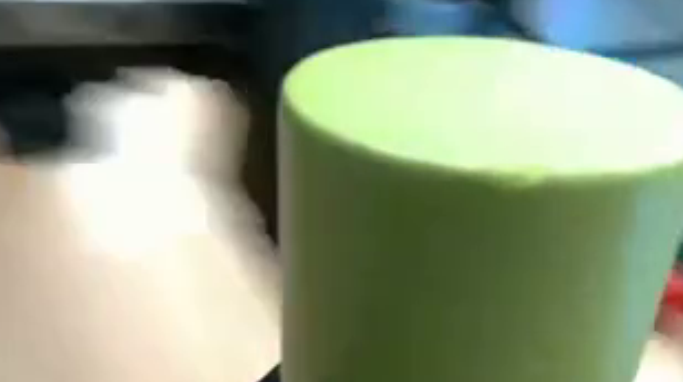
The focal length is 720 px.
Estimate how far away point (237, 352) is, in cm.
37.0
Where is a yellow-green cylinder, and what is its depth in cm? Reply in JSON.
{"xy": [491, 160], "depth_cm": 5.0}
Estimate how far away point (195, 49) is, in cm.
14.1
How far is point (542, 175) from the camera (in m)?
0.05
